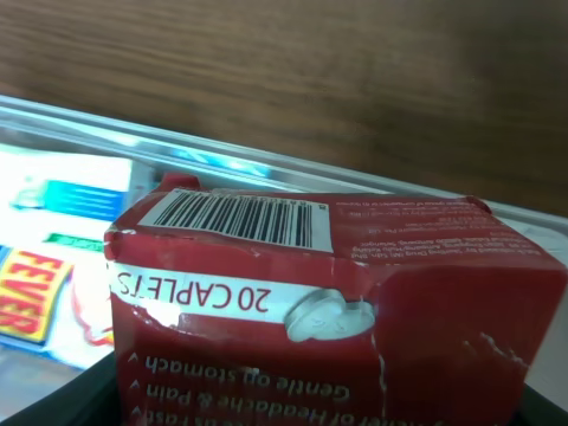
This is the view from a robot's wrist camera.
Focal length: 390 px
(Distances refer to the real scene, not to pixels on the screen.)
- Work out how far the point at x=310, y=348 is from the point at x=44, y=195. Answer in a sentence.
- A straight line from the point at x=310, y=348 to the point at x=44, y=195 would be 164 mm long.
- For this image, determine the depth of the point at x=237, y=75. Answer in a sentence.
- In camera coordinates, the point at x=237, y=75 has a depth of 238 mm.
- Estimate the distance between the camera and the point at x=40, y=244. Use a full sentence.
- The distance between the camera and the point at x=40, y=244 comes out to 173 mm.
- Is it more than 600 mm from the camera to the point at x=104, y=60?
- No
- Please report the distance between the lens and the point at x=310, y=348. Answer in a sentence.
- The camera is separated from the point at x=310, y=348 by 55 mm.
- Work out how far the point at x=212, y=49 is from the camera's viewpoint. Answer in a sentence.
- From the viewpoint of this photo, the point at x=212, y=49 is 241 mm away.
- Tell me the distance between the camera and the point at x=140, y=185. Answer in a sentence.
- Along the camera's viewing axis, the point at x=140, y=185 is 184 mm out.
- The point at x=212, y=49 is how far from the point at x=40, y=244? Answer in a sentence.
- A straight line from the point at x=40, y=244 to the point at x=212, y=49 would be 149 mm long.
